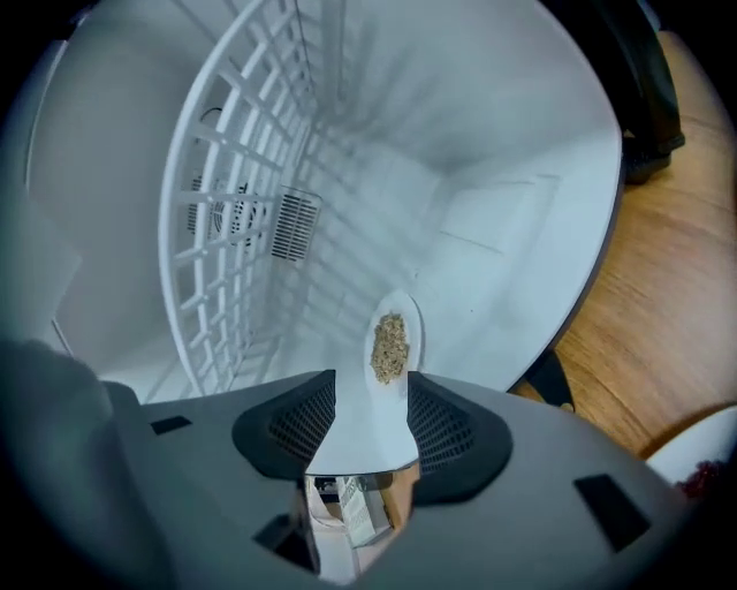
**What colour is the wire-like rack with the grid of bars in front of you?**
The rack is white.

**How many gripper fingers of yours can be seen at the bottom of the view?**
Two

**Pick the farther one: the surface at column 515, row 211 or the plate @ column 392, row 345. Return JSON.**
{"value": "plate @ column 392, row 345"}

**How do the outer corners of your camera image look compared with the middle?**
Darker, with heavy vignetting

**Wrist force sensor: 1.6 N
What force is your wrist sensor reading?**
1.6 N

